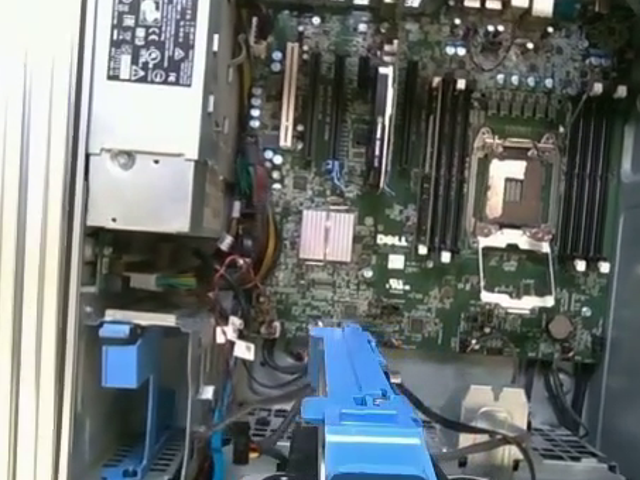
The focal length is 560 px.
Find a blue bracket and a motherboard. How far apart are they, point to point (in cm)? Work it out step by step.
Blue bracket: at (377, 462), depth ≈ 10.5 cm
Motherboard: at (438, 151), depth ≈ 48.0 cm
Difference in the image plane ≈ 17.4 cm
Depth difference = 48.0 - 10.5 = 37.5 cm
Distance = √(difference in the image plane² + depth difference²) = √(17.4² + 37.5²) = 41.3 cm
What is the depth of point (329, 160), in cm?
47.4
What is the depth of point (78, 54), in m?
0.329
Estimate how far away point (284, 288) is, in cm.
49.0
